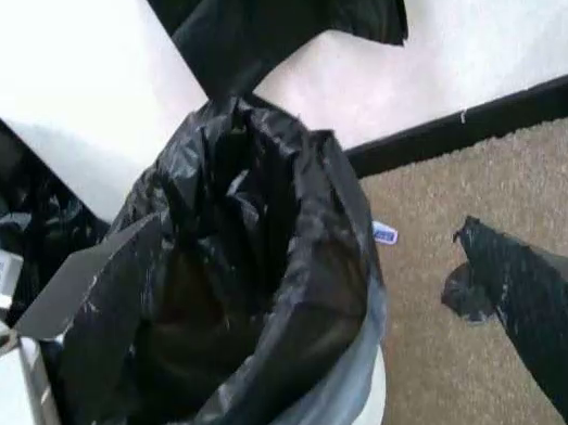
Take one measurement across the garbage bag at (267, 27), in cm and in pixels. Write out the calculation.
Actual span ≈ 28.1 cm
Edge pixels: (165, 27), (406, 27)
Span in pixels = 406 - 165 = 241 px
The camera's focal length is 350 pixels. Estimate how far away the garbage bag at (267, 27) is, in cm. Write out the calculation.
Depth = focal length · actual span / span in pixels = 350 · 28.1 / 241 = 40.8 cm
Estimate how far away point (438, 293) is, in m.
0.47
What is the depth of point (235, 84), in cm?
48.6
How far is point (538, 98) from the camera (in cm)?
47.6
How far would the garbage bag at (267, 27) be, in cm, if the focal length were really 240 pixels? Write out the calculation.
Depth = focal length · actual span / span in pixels = 240 · 28.1 / 241 = 28.0 cm
